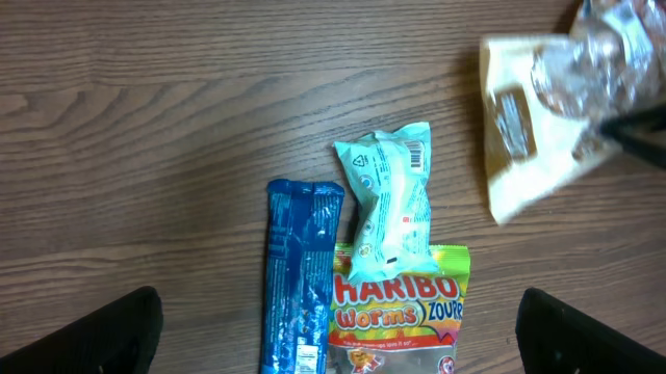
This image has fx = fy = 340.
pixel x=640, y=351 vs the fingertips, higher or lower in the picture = lower
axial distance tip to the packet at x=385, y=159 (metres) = 0.171
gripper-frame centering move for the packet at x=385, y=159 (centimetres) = right: 3.9; down: 2.2
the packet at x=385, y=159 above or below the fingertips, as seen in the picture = above
